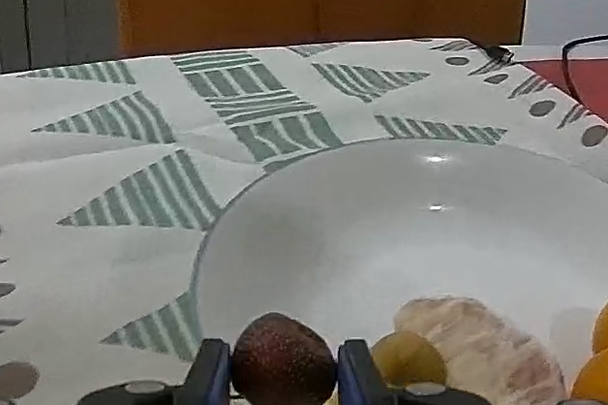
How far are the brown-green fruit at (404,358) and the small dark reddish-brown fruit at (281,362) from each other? Approx. 9.1 cm.
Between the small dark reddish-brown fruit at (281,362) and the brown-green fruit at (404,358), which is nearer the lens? The small dark reddish-brown fruit.
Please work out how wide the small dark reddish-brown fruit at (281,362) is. Approx. 2.2 cm.
